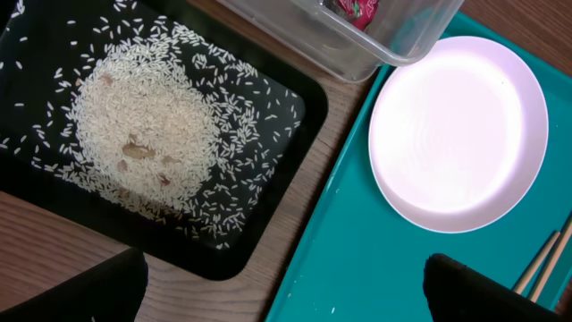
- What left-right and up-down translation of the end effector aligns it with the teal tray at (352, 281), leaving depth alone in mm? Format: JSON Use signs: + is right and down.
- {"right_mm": 69, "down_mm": 172}
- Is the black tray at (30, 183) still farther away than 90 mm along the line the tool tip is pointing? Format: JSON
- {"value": true}
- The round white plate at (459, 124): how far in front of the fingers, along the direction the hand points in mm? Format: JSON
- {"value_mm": 208}
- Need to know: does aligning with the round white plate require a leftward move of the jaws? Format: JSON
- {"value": false}
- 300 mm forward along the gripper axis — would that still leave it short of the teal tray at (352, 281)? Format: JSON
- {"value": false}
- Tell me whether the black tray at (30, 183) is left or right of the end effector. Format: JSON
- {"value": "left"}
